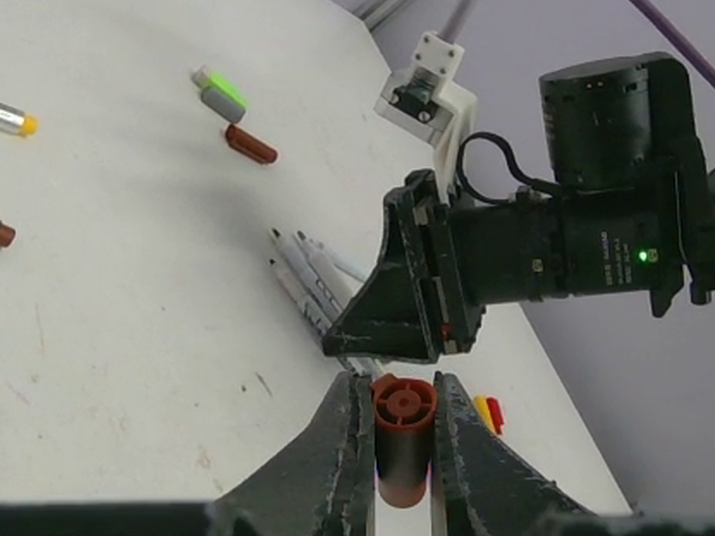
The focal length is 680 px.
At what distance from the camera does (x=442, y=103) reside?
1.131 ft

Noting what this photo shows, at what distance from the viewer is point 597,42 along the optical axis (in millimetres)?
788

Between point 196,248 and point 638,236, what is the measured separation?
23.8 cm

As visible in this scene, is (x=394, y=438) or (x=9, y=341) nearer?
(x=394, y=438)

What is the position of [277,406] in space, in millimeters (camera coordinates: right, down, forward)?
(-43, 76, 368)

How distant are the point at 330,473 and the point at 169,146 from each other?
0.367 meters

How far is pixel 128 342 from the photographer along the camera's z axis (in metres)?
0.315

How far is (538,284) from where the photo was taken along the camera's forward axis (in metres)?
0.354

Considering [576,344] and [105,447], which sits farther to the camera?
[576,344]

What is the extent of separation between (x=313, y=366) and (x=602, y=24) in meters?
0.597

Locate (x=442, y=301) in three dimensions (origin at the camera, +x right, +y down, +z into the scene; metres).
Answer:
(0.047, 0.019, 0.370)

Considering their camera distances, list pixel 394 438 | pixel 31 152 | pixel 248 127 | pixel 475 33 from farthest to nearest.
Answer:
pixel 475 33, pixel 248 127, pixel 31 152, pixel 394 438

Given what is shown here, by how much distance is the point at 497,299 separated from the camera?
369 millimetres

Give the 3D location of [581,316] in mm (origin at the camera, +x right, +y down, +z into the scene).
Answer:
(270, 59, 791)

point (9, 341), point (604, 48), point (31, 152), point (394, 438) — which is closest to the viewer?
point (394, 438)

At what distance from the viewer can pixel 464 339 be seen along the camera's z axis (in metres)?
0.369

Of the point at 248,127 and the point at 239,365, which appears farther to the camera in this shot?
the point at 248,127

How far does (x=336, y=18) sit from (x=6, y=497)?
0.707 meters

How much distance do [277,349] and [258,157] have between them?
16.0 cm

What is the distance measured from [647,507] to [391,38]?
2.250 ft

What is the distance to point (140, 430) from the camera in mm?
293

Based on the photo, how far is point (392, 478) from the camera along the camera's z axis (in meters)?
0.126

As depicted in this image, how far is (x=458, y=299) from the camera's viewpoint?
0.361 metres
